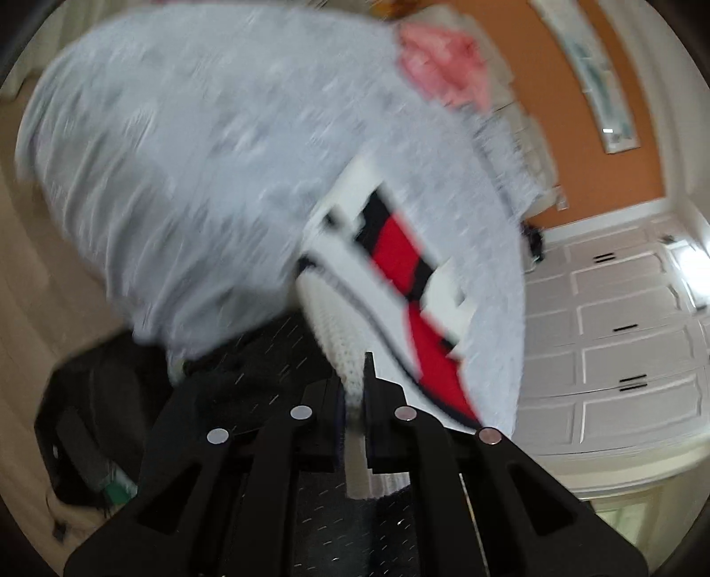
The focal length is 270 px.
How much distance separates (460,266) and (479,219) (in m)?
0.426

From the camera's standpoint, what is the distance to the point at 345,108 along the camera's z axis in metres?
0.502

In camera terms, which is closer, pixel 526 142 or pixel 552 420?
pixel 552 420

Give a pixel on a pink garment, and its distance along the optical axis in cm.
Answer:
(444, 62), 108.0 cm

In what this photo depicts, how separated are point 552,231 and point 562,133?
40.01 inches

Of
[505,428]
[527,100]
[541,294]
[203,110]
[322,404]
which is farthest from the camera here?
[541,294]

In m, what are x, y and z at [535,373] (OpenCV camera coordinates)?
(1.299, 0.612, 1.580)

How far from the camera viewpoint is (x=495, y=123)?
1.383m

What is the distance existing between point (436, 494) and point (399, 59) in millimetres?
1401

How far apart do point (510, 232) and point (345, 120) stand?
1.504 m

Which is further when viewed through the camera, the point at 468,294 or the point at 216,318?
the point at 468,294

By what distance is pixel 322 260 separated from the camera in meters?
0.369

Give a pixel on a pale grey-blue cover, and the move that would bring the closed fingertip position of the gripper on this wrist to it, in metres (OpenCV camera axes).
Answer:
[200,155], offset (-0.188, -0.198, 0.137)

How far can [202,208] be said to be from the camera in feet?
0.877

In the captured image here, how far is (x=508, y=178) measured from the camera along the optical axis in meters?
1.474

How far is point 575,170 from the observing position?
1620mm

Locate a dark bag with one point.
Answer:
(88, 421)

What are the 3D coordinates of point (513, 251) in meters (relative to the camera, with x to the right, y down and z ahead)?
(0.986, -0.230, 1.483)

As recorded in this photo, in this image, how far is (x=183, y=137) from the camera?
252 mm

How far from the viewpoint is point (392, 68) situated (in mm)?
828
